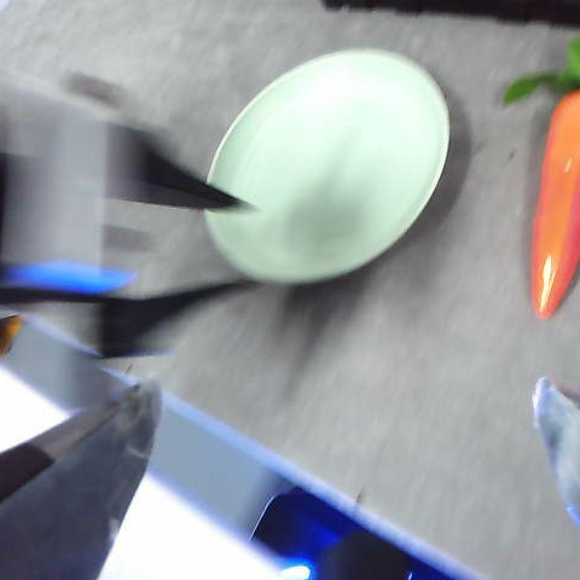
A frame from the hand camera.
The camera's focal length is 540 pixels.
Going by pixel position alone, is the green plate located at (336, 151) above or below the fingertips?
above
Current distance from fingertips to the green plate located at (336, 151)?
34.3 centimetres
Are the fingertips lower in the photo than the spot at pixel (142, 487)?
no
